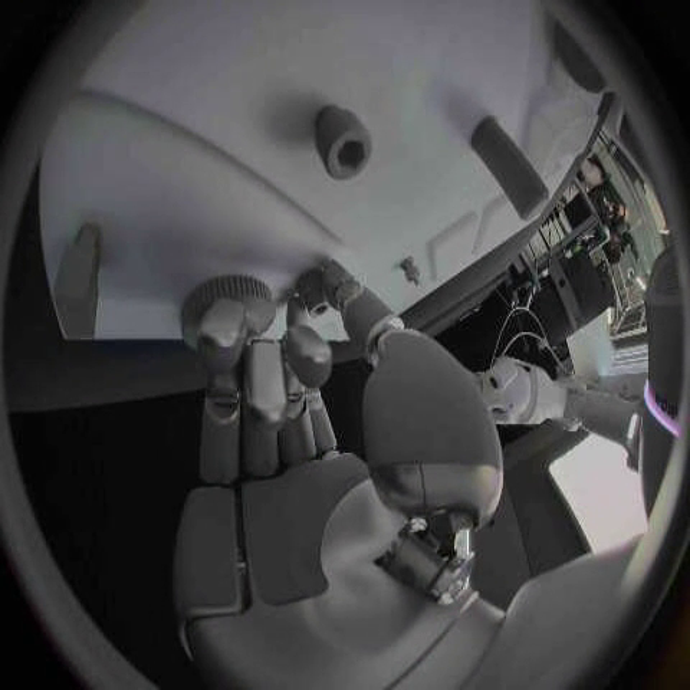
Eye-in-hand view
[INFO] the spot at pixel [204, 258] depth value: 7 cm.
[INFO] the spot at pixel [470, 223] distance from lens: 14 cm.
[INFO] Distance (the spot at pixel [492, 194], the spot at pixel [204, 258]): 20 cm.
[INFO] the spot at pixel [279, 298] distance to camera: 13 cm.
